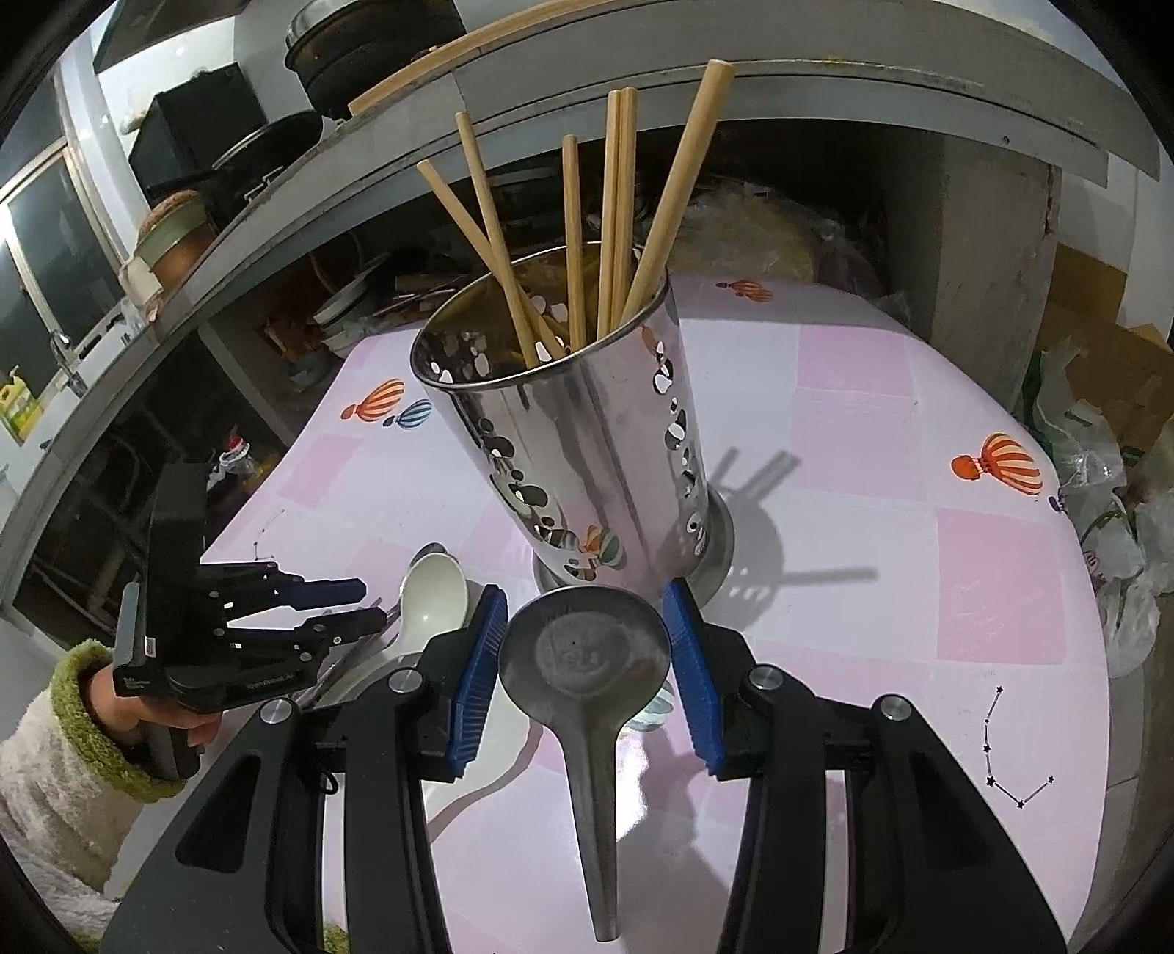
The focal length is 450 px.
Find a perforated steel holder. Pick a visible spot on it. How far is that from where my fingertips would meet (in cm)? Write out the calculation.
Where the fingertips would meet: pixel (586, 609), depth ≈ 12.9 cm
Perforated steel holder: pixel (588, 445), depth ≈ 13.9 cm
Ahead = object depth - fingertip depth = 13.9 - 12.9 = 1.0 cm
Right of the fingertips ≈ 0.1 cm
Down from the fingertips ≈ -4.9 cm
Total distance = √(ahead² + right² + down²) = √(1.0² + 0.1² + (-4.9)²) = 5.0 cm
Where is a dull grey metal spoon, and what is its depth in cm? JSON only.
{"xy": [585, 654], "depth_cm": 10.0}
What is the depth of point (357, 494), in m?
0.378
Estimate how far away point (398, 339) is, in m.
0.528
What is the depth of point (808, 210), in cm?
43.9
